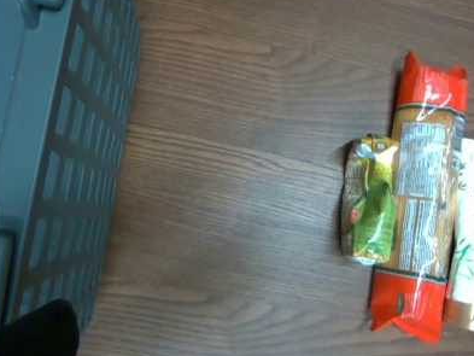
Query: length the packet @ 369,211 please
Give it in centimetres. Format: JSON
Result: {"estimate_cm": 13.0}
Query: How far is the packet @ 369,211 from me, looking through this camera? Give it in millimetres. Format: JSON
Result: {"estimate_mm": 391}
